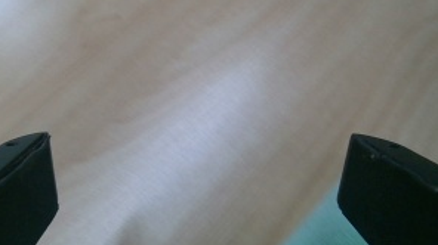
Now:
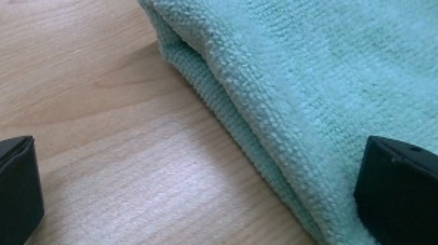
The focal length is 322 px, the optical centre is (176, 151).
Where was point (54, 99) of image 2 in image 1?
out of view
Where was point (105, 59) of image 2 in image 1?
out of view
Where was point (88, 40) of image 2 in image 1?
out of view
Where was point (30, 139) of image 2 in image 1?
on the gripper
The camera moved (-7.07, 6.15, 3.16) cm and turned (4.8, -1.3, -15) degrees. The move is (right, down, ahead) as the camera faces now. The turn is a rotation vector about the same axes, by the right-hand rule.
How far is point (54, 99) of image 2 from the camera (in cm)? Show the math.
Match in image 1: out of view, so can't triangulate
Depth ≈ 11.3 cm
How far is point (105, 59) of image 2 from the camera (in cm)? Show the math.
Match in image 1: out of view, so can't triangulate
Depth ≈ 12.2 cm
